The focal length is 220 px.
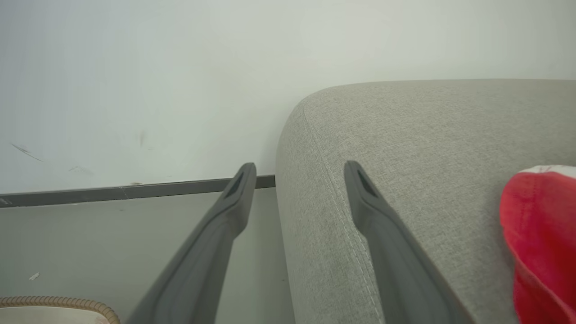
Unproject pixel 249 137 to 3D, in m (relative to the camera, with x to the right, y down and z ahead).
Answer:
(-0.091, -0.051, 0.498)

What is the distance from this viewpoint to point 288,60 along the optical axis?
0.393 metres

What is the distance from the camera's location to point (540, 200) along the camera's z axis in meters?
0.127

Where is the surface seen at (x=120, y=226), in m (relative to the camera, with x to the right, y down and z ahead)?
(-0.401, 0.156, 0.513)

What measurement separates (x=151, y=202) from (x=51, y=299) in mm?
314

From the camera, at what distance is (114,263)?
450mm

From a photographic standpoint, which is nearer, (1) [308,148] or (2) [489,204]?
(2) [489,204]

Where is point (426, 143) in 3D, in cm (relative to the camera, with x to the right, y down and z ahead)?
(12.7, -1.6, 20.5)

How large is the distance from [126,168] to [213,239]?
0.572 meters

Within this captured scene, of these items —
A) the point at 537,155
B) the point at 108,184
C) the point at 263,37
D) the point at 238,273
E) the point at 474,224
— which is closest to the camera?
the point at 474,224

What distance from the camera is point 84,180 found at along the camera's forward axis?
0.518 m

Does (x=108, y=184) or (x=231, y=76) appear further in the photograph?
(x=108, y=184)

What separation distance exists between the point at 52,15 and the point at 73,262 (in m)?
0.466

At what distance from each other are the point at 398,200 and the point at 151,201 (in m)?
0.601

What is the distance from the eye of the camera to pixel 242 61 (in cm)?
38.5

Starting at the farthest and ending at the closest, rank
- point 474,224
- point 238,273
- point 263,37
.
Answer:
point 238,273 → point 263,37 → point 474,224

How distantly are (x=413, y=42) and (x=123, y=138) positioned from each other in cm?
60.0

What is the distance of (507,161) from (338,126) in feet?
0.493

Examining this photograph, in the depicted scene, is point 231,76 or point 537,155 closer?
point 537,155

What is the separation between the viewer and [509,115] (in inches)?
9.23

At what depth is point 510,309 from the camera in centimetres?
11.0

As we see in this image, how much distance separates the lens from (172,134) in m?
0.467

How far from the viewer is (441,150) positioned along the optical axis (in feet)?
0.642
